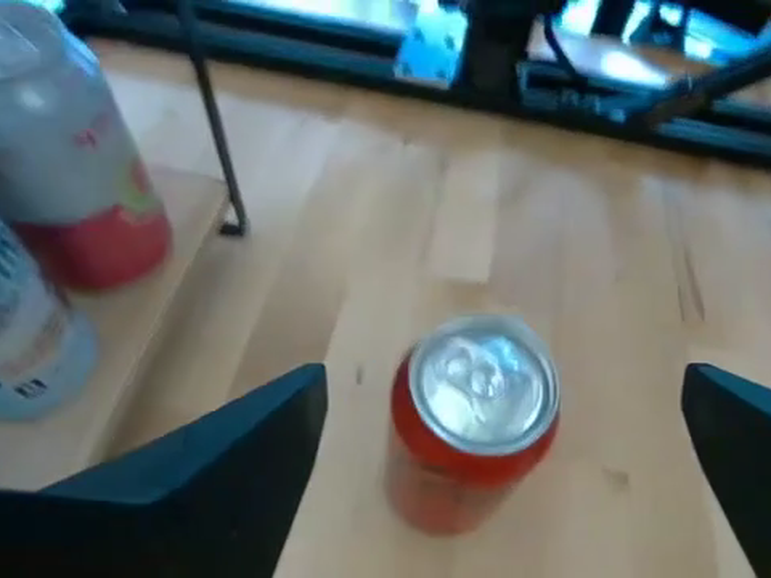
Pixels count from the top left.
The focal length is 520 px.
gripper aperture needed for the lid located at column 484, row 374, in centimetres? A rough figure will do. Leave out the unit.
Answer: 5
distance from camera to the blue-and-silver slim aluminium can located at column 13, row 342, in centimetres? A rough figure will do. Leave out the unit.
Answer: 20
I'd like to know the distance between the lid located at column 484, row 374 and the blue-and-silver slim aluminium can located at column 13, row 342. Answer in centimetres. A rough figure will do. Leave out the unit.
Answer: 18
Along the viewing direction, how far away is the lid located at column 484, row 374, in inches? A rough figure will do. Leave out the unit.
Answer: 7
